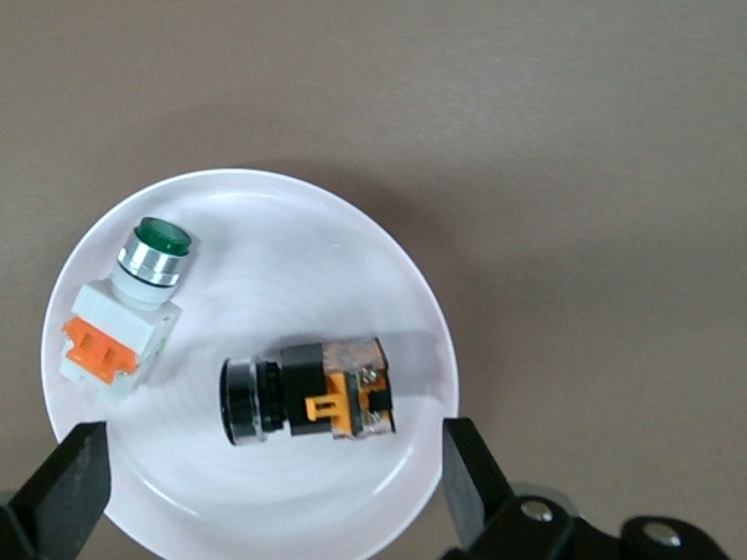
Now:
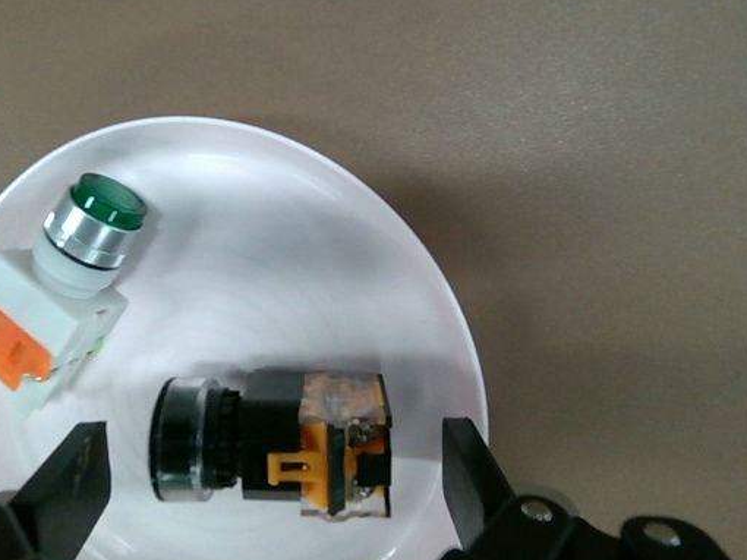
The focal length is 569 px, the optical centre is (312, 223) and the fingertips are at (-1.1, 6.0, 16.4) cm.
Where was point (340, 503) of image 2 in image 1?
[359, 427]
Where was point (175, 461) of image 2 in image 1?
[242, 413]
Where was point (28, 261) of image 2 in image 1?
[108, 287]
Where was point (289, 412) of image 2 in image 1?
[316, 369]
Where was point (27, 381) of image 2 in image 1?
[118, 376]
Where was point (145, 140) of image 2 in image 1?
[182, 188]
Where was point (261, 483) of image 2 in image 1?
[303, 419]
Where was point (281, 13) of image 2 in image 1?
[272, 84]
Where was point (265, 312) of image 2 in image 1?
[287, 304]
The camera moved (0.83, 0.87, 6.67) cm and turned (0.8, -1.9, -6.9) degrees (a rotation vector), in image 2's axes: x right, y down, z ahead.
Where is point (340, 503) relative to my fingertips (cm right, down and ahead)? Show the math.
Match in image 1: (359, 427)
Lens distortion: small
Without the rotation = (359, 427) rotated by (-0.8, 1.9, 6.9) degrees = (353, 442)
Parallax in y = 442 - 503 = -61 px
Pixels from centre = 442 - 223 = 219 px
Depth = (focal length · move down - pixels from centre · move ahead) / parallax = (569 · 0.87 - 219 · 6.67) / (-61) = (495.03 - 1460.73) / (-61) = -965.7 / (-61) = 15.8 cm
Right of the camera = (x - centre x) · depth / focal length = (340 - 312) · 15.8 / 569 = 0.8 cm
Down from the camera = (y - centre y) · depth / focal length = (503 - 223) · 15.8 / 569 = 7.8 cm
From the fingertips = (right, down, depth) - fingertips = (0.8, 7.8, 15.8) - (-1.1, 6.0, 16.4) = (1.9, 1.8, -0.6) cm
Between the fingers? no
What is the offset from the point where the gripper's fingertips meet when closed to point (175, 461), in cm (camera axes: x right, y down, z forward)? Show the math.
Match in image 1: (242, 413)
Lens distortion: small
Without the rotation = (242, 413) rotated by (-0.8, 1.9, 6.9) degrees = (238, 412)
Parallax in x = 238 - 175 = 63 px
Pixels from centre = 238 - 312 = -74 px
Depth = (focal length · move right - pixels from centre · move ahead) / parallax = (569 · 0.83 - (-74) · 6.67) / 63 = (472.27 - (-493.58)) / 63 = 965.85 / 63 = 15.3 cm
Right of the camera = (x - centre x) · depth / focal length = (175 - 312) · 15.3 / 569 = -3.7 cm
Down from the camera = (y - centre y) · depth / focal length = (461 - 223) · 15.3 / 569 = 6.4 cm
From the fingertips = (right, down, depth) - fingertips = (-3.7, 6.4, 15.3) - (-1.1, 6.0, 16.4) = (-2.6, 0.4, -1.1) cm
Between the fingers? maybe
